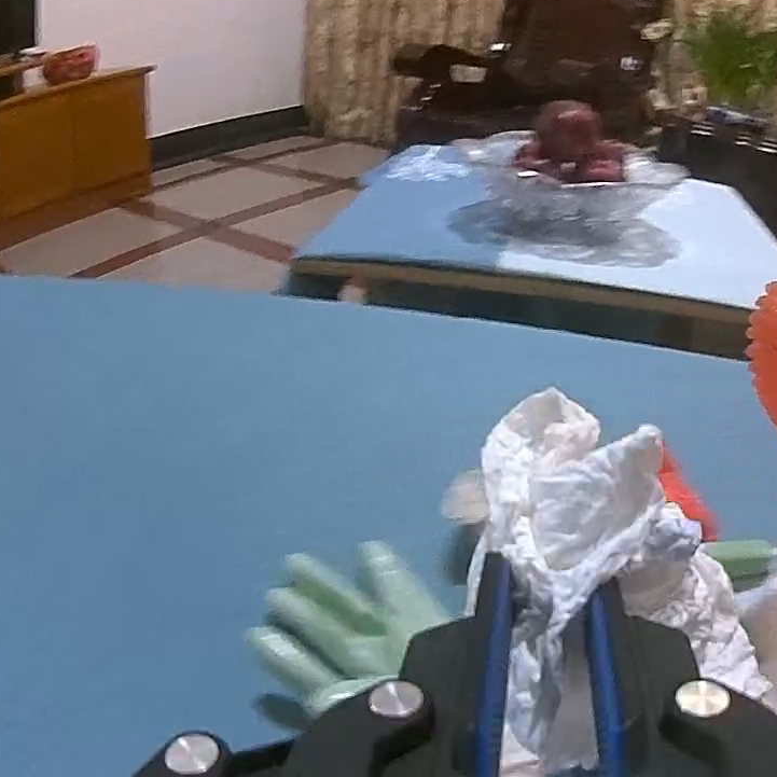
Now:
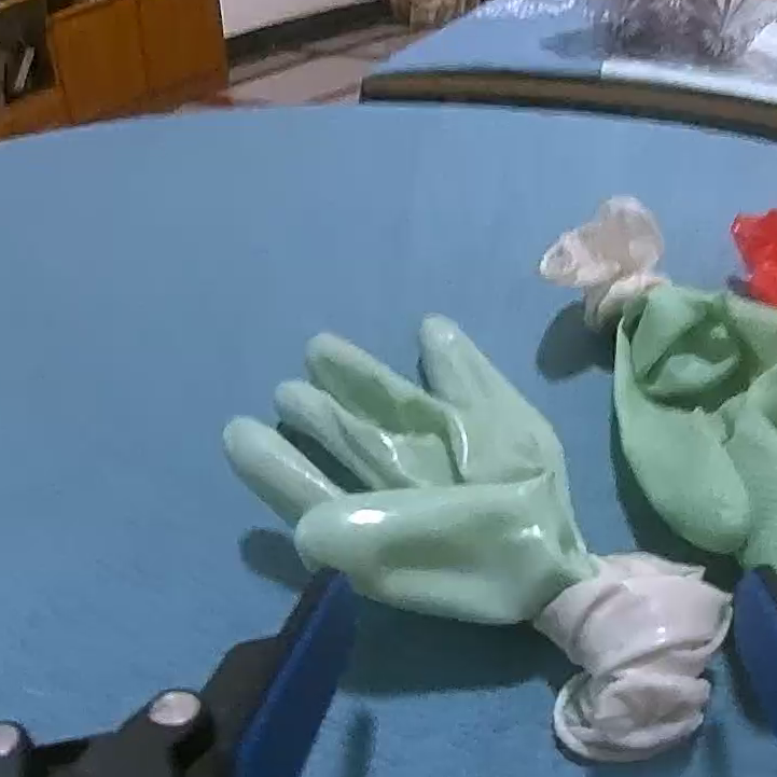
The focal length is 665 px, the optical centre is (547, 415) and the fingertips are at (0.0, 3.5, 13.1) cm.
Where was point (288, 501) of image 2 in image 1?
[291, 680]
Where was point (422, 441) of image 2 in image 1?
[373, 639]
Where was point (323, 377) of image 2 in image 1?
[300, 588]
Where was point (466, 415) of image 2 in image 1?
[400, 620]
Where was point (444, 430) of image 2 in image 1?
[386, 632]
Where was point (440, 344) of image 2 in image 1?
[379, 565]
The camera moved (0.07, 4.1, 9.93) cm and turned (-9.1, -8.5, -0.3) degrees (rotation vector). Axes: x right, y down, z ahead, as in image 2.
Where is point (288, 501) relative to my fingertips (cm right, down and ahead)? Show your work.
Same point in image 1: (291, 680)
Lens distortion: too large to triangulate
Depth by eye ≈ 14.5 cm
Right of the camera ≈ -6.0 cm
Down from the camera ≈ 2.0 cm
Offset = (right, down, depth) − fingertips = (-6.0, 2.0, 14.5) − (0.0, 3.5, 13.1) = (-6.0, -1.5, 1.4) cm
Between the fingers? no
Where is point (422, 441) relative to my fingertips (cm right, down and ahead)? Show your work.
Same point in image 1: (373, 639)
Lens distortion: too large to triangulate
Depth by eye ≈ 16.9 cm
Right of the camera = (x − centre x) × depth ÷ focal length = (422 − 547) × 16.9 ÷ 665 = -3.2 cm
Down from the camera = (y − centre y) × depth ÷ focal length = (441 − 415) × 16.9 ÷ 665 = 0.7 cm
Offset = (right, down, depth) − fingertips = (-3.2, 0.7, 16.9) − (0.0, 3.5, 13.1) = (-3.2, -2.8, 3.8) cm
Between the fingers? no
